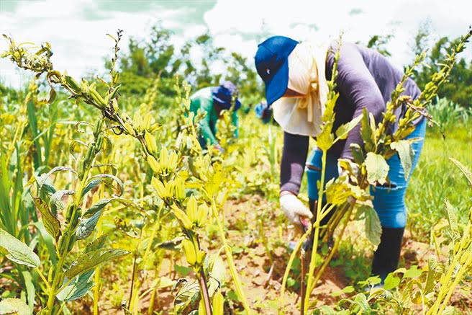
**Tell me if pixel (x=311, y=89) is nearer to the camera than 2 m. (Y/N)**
N

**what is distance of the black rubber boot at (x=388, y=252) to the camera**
2.4 m

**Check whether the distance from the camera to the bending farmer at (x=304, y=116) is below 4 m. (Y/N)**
Y

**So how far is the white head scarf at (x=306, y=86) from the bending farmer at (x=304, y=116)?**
0.2 m

